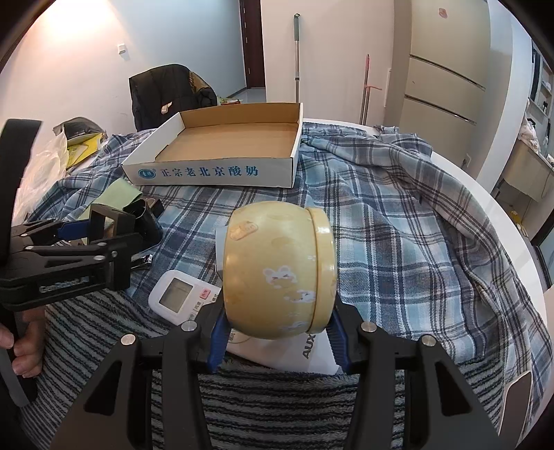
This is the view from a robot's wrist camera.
(1) Taking 40 mm as the threshold, is the spot at (x=264, y=227) beyond it from the camera?
(A) No
(B) Yes
Solution: (B) Yes
(2) What is the distance between the camera and the spot at (x=198, y=101)?
(A) 1199 mm
(B) 802 mm
Solution: (A) 1199 mm
(3) What distance separates the spot at (x=278, y=392) from the spot at (x=294, y=260)?
(A) 42 mm
(B) 268 mm
(C) 145 mm
(D) 78 mm
Solution: (D) 78 mm
(4) What margin of depth does the spot at (x=108, y=163) have over the spot at (x=278, y=392)?
(A) 106 mm
(B) 205 mm
Solution: (B) 205 mm
(5) what depth is the spot at (x=256, y=277) at
(A) 113 mm
(B) 41 mm
(C) 81 mm
(D) 57 mm
Solution: (C) 81 mm
